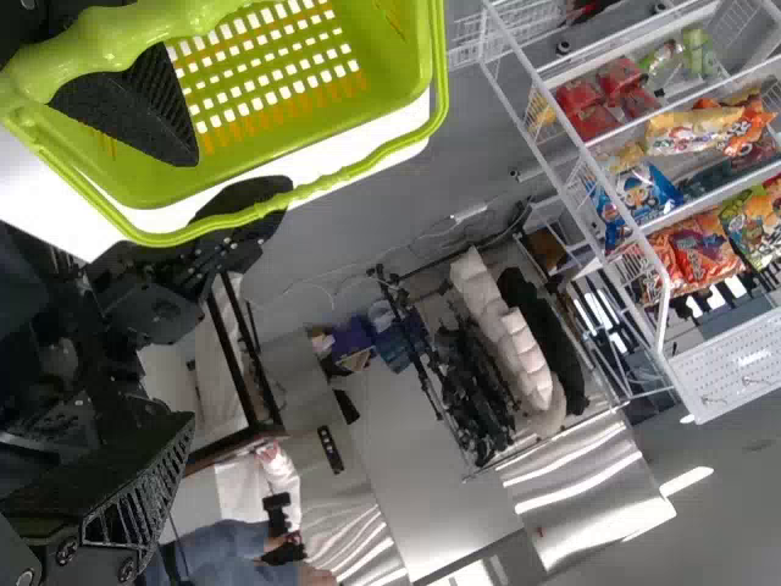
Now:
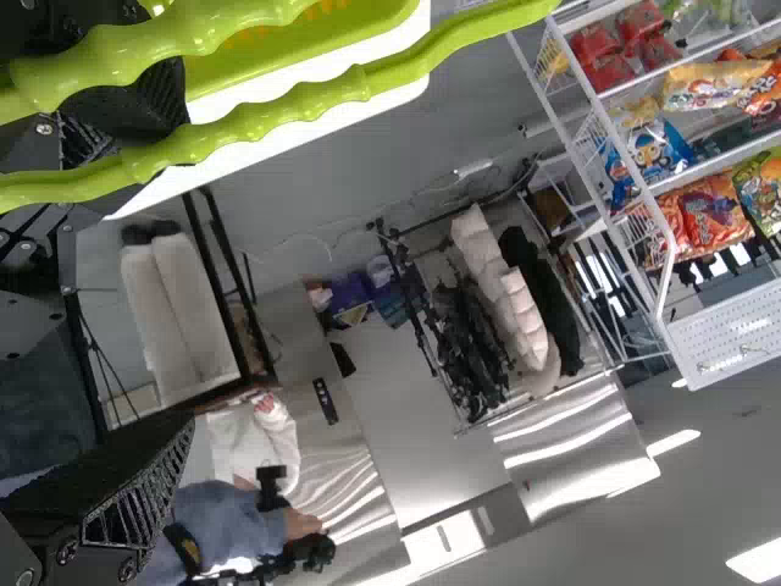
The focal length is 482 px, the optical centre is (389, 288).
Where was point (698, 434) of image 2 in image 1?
[711, 471]
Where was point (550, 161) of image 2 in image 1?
[543, 204]
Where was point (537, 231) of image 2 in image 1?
[534, 271]
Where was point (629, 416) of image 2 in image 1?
[639, 455]
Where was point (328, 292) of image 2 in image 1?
[330, 338]
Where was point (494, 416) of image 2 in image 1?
[502, 459]
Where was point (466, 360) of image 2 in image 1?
[471, 402]
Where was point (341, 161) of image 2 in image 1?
[341, 211]
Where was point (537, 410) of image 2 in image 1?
[546, 452]
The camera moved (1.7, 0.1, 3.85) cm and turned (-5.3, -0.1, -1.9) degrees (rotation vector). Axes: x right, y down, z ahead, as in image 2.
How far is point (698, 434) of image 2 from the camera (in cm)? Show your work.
In image 1: (711, 471)
Lens distortion: small
Corrected for the turn = (711, 471) rotated by (5.3, 0.1, 1.9) degrees = (697, 432)
Parallax in y = 432 - 434 = -2 px, too small to triangulate
Estimated depth: about 476.7 cm
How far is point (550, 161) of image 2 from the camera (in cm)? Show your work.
In image 1: (543, 204)
Lens distortion: small
Corrected for the turn = (543, 204) rotated by (5.3, 0.1, 1.9) degrees = (551, 162)
Parallax in x = 551 - 550 = 1 px, too small to triangulate
Estimated depth: about 335.4 cm
